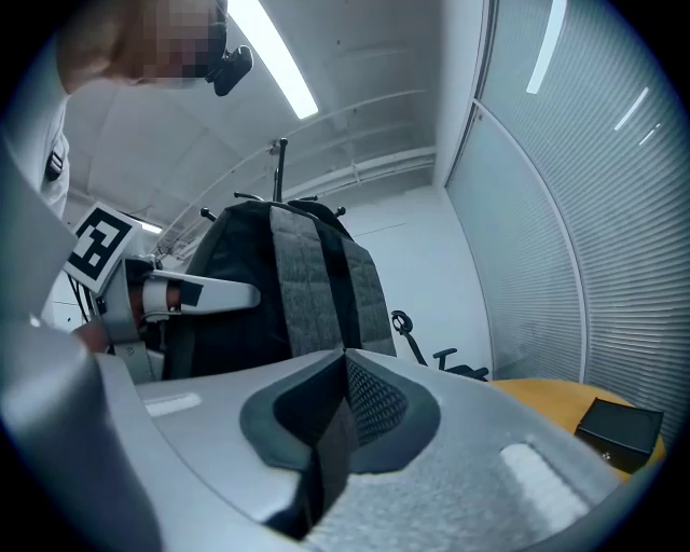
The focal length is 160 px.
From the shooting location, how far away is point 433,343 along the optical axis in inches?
61.44

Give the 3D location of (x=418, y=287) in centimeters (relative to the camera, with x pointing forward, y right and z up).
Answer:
(174.1, 81.1, -17.2)

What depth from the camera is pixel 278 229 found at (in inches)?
7.03

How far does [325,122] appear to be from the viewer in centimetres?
162.8

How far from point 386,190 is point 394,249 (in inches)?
35.34

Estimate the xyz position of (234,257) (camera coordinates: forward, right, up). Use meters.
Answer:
(0.155, -0.120, 0.016)

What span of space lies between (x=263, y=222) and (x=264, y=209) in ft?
0.063

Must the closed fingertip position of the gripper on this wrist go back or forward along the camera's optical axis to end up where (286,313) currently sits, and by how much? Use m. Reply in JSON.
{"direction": "forward", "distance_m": 0.040}

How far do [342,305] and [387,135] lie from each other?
7.849 feet

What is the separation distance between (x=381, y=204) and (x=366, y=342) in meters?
2.187

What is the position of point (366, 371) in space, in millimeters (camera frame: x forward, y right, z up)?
(80, 10, -54)

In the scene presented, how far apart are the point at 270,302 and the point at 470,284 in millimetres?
1960

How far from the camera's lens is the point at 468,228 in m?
1.432

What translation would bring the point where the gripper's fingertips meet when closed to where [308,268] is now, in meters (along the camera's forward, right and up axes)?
(0.082, -0.037, 0.057)

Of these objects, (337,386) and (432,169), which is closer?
(337,386)

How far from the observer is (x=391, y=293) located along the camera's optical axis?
72.20 inches

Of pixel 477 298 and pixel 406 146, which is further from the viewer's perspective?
pixel 406 146

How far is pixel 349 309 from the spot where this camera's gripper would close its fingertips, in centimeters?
14.0

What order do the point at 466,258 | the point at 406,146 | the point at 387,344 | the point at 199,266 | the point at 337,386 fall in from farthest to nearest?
the point at 406,146 > the point at 466,258 > the point at 387,344 > the point at 199,266 > the point at 337,386

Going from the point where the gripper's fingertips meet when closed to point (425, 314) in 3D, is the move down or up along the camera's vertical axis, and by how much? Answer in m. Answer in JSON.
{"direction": "down", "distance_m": 0.410}

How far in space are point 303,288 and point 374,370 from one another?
0.117 meters

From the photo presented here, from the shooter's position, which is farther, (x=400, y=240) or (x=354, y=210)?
(x=354, y=210)

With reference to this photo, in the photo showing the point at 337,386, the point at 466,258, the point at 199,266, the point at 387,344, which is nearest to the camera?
the point at 337,386

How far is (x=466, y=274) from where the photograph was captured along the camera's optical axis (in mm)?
1552

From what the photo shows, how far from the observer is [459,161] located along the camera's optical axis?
1165 mm

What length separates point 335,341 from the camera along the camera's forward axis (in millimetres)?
180

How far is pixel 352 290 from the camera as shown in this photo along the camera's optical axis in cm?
25.7
